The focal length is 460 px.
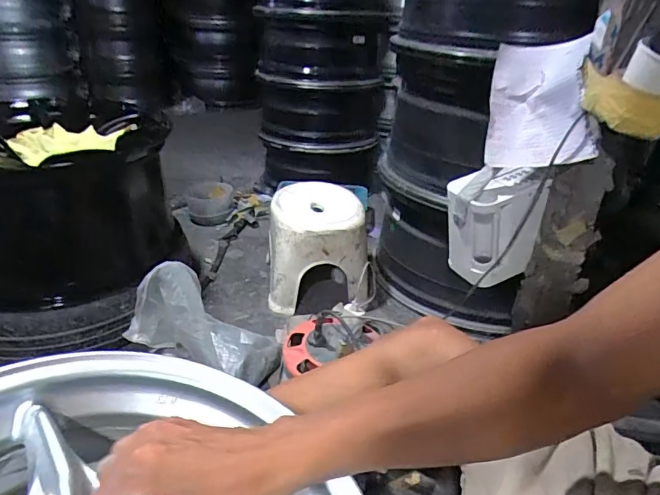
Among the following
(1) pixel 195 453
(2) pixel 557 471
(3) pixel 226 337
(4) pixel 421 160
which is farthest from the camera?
(4) pixel 421 160

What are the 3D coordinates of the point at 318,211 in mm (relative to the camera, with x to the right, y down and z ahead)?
(-28, -84, 1082)

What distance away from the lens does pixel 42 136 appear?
951 mm

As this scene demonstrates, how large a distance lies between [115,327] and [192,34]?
1.36 metres

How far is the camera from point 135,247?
0.95m

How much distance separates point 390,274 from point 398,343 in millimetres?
557

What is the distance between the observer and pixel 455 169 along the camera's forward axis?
921 mm

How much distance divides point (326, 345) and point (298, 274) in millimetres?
215

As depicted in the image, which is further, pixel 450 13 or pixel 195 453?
pixel 450 13

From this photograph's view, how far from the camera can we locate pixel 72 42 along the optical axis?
197.0 centimetres

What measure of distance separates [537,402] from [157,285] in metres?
0.64

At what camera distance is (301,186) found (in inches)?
44.58

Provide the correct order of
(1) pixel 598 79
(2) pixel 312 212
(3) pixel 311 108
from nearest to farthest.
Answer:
1. (1) pixel 598 79
2. (2) pixel 312 212
3. (3) pixel 311 108

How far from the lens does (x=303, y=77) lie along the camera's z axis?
131.1cm

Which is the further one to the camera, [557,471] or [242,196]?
[242,196]

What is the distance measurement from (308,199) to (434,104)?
0.38 meters

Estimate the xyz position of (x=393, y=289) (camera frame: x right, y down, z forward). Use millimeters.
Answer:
(157, 106, 1166)

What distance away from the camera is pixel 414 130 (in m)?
0.92

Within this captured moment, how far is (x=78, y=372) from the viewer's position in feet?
1.36

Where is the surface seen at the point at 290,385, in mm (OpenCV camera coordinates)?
(-57, 196, 656)

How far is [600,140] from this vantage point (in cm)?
61.0

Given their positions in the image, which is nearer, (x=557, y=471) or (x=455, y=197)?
(x=557, y=471)

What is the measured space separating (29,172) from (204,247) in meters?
0.55
